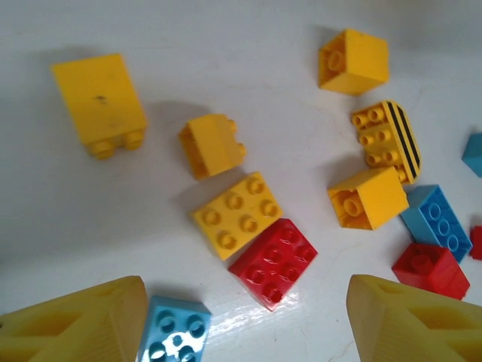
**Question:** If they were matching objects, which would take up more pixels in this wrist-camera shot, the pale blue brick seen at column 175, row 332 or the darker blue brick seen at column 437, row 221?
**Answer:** The pale blue brick.

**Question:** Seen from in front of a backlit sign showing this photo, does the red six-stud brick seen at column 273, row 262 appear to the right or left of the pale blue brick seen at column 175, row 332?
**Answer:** Right.

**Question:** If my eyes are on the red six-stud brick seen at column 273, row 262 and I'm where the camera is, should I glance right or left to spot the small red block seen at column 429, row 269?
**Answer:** Right.

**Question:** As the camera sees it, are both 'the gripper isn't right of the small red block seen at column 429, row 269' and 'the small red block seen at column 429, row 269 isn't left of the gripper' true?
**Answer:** Yes.

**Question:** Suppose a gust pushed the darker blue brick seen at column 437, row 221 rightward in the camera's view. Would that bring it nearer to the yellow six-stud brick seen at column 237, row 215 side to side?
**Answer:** No.

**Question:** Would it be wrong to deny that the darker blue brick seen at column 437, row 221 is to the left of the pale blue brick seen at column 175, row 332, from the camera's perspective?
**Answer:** No.

